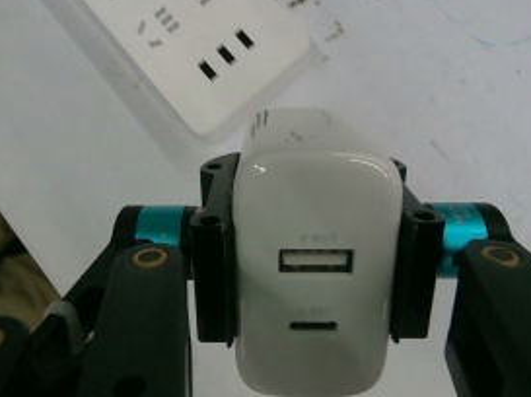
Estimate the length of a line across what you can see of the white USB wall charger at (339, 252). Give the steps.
Actual size ≈ 2.9 cm
Edges: (238, 252), (395, 252)
Size in the image = 395 − 238 = 157 px
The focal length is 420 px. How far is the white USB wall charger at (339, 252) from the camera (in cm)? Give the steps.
Depth = focal length × actual size / size in the image = 420 × 2.9 / 157 = 7.8 cm
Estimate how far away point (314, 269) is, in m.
0.08
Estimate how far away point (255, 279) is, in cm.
8.0
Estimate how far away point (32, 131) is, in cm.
27.7
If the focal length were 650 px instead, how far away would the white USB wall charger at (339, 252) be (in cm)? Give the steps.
Depth = focal length × actual size / size in the image = 650 × 2.9 / 157 = 12.0 cm
